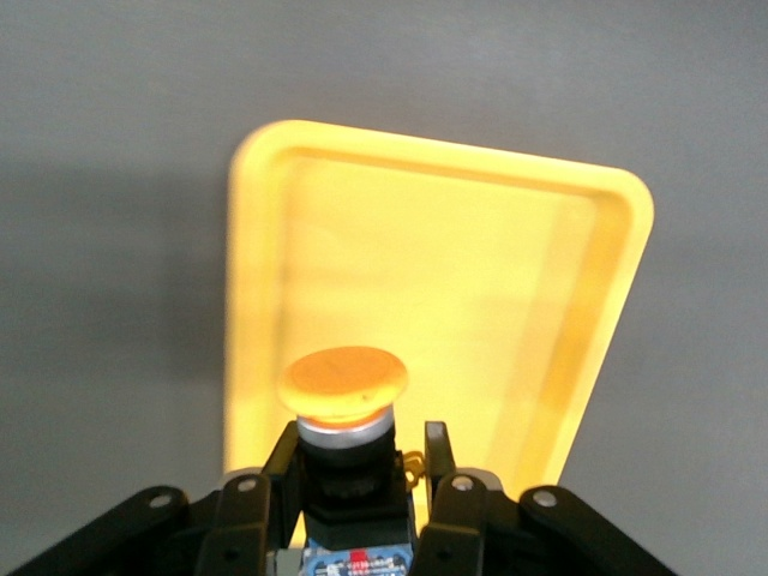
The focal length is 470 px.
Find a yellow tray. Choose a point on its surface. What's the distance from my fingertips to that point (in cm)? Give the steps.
Where the fingertips would meet: at (356, 458), depth ≈ 16.4 cm
Yellow tray: at (481, 264), depth ≈ 33.2 cm
Forward = object depth − fingertip depth = 33.2 − 16.4 = 16.8 cm
Right of the fingertips ≈ 7.8 cm
Down from the fingertips ≈ -7.8 cm
Straight-line distance = √(forward² + right² + down²) = √(16.8² + 7.8² + (-7.8)²) = 20.1 cm
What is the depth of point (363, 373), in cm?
13.3
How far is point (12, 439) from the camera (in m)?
0.352
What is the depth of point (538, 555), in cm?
10.0
